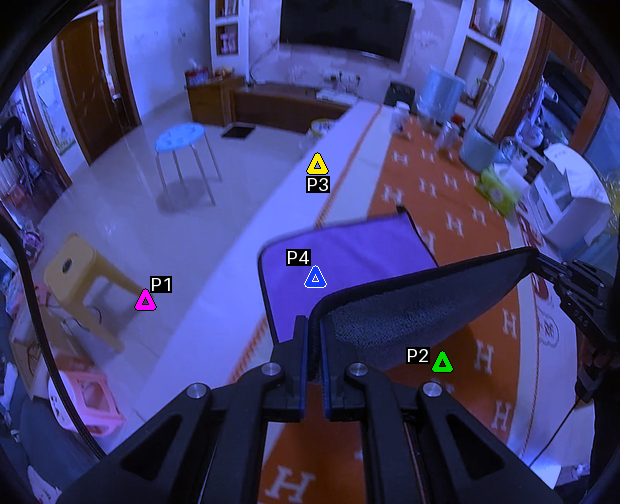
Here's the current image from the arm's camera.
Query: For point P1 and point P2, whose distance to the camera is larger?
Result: point P1
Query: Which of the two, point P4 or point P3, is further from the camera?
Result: point P3
